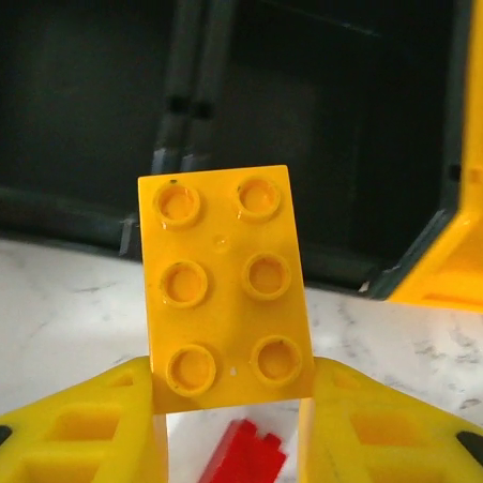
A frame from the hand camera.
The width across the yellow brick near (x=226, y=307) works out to 3.2 cm.
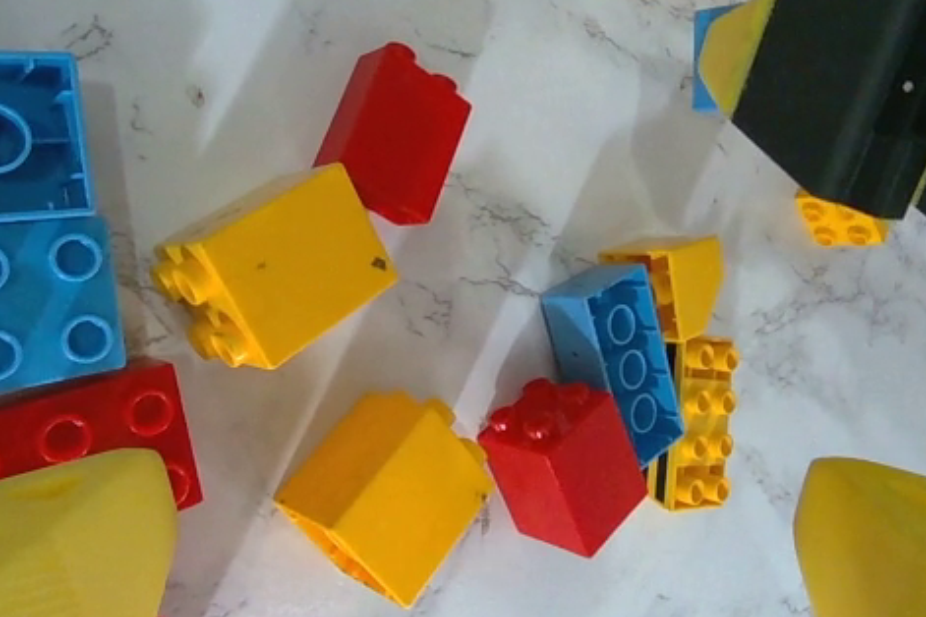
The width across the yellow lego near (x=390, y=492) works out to 4.2 cm.
